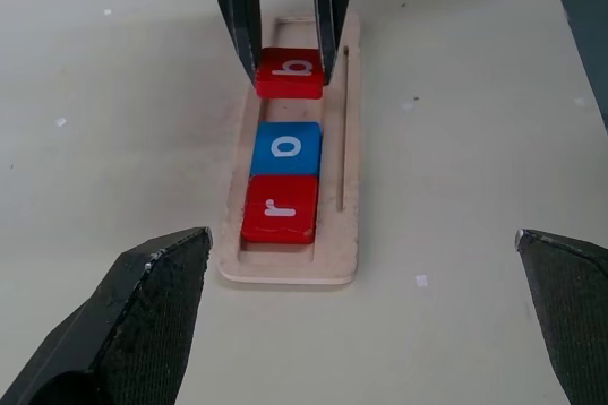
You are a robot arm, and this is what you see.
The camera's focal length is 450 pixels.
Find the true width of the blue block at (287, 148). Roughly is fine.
3cm
